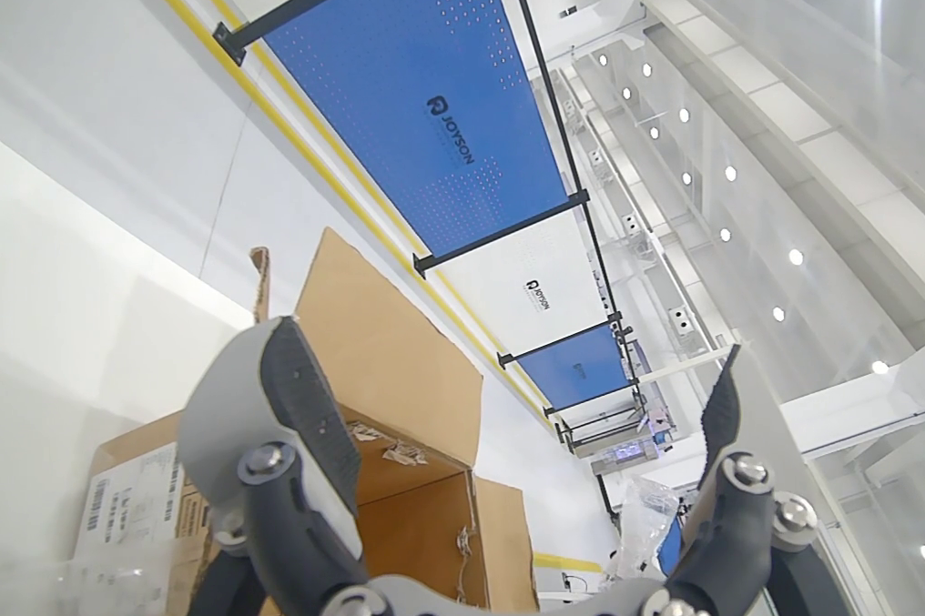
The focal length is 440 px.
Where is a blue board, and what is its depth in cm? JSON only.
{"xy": [409, 61], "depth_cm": 184.4}
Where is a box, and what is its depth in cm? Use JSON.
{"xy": [437, 525], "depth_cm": 50.5}
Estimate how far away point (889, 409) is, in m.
5.13
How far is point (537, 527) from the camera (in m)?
3.29
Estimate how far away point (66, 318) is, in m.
0.30
